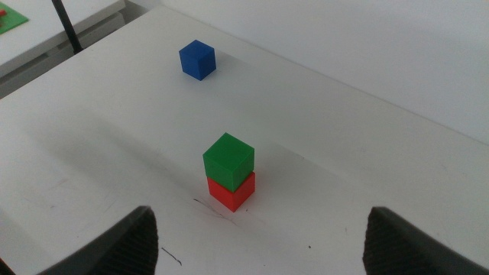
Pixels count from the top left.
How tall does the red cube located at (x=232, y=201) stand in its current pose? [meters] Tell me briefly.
Its top is 0.047 m up.
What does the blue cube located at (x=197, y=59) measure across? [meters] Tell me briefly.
It's about 0.078 m across.
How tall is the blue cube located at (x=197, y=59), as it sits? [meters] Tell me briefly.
I'd say 0.054 m.
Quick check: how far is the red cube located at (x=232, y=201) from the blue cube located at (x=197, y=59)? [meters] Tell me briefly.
Roughly 0.303 m.
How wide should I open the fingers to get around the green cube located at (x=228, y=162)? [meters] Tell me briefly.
Probably around 0.066 m.
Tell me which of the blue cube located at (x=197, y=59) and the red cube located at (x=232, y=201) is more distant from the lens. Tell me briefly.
The blue cube is further.
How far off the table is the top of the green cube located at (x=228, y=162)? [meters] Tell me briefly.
It reaches 0.104 m.
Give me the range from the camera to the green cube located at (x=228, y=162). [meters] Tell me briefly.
I'd estimate 0.444 m.
